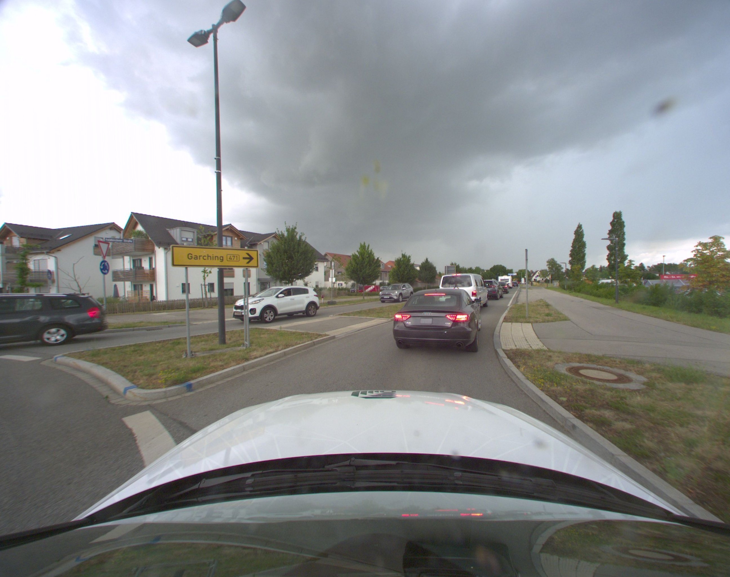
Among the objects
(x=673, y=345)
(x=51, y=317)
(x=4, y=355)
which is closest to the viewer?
(x=673, y=345)

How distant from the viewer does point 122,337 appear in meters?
9.33

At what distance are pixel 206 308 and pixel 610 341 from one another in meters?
26.6

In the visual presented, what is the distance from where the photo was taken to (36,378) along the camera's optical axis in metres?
4.94

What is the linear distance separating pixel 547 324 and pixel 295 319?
10.6 m

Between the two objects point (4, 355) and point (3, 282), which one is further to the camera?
point (3, 282)

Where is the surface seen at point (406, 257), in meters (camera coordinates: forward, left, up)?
(43.90, -5.89, 4.65)

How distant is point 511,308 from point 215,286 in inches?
1234

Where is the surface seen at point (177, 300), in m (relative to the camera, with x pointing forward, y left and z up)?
(28.66, 20.26, -1.40)

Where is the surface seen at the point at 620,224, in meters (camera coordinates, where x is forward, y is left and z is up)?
(62.94, -57.59, 14.17)

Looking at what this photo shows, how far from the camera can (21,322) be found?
24.6ft

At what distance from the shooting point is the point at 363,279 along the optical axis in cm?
3272

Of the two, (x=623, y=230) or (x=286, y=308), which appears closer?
(x=286, y=308)

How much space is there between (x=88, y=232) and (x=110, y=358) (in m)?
39.3

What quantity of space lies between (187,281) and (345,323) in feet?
86.7

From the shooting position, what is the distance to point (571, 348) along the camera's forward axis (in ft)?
18.9

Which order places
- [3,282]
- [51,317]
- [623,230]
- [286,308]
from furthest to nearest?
[623,230] → [3,282] → [286,308] → [51,317]

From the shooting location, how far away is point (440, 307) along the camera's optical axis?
5.49 meters

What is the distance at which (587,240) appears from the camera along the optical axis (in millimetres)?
66641

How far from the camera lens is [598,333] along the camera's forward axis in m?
7.18

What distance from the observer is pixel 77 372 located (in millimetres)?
5292

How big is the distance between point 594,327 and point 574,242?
76.1 metres

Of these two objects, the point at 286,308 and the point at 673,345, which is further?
the point at 286,308
